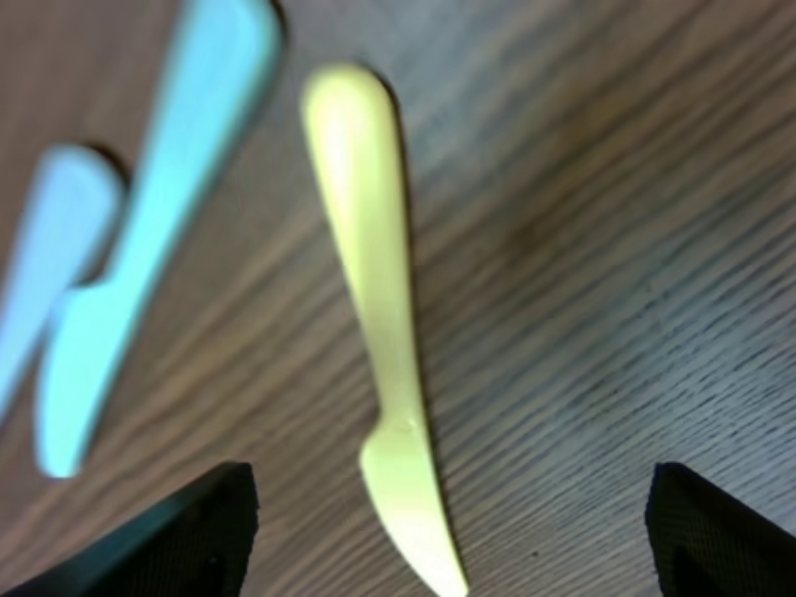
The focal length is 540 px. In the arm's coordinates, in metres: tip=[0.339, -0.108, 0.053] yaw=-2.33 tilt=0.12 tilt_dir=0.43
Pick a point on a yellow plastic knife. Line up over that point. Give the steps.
Yellow plastic knife: at (350, 116)
Spot straight below the gripper: (468, 337)
Error right in the image ≈ -0.030 m
Error up in the image ≈ 0.059 m
Image right, in the arm's axes = (cos(yaw), sin(yaw)) = (cos(-2.33), sin(-2.33)) = (-0.688, -0.725)
Image up, in the arm's axes = (-sin(yaw), cos(yaw)) = (0.725, -0.688)
Move = error right · image right + error up · image up = -0.030 · (-0.688, -0.725) + 0.059 · (0.725, -0.688) = (0.063, -0.019) m
Goal = tip + move = (0.339, -0.108) + (0.063, -0.019) = (0.402, -0.127) m
Distance to move = √(0.063² + (-0.019)²) = 0.066 m
Lined up before moving (within 0.02 m)? 0.066 ≥ 0.02, so no
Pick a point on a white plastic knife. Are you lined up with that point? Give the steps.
White plastic knife: at (77, 189)
Spot straight below the gripper: (468, 337)
Error right in the image ≈ -0.110 m
Error up in the image ≈ 0.039 m
Image right, in the arm's axes = (cos(yaw), sin(yaw)) = (cos(-2.33), sin(-2.33)) = (-0.688, -0.725)
Image up, in the arm's axes = (-sin(yaw), cos(yaw)) = (0.725, -0.688)
Move = error right · image right + error up · image up = -0.110 · (-0.688, -0.725) + 0.039 · (0.725, -0.688) = (0.104, 0.053) m
Goal = tip + move = (0.339, -0.108) + (0.104, 0.053) = (0.443, -0.055) m
Distance to move = √(0.104² + 0.053²) = 0.117 m
Lined up (within 0.02 m)? 0.117 ≥ 0.02, so no
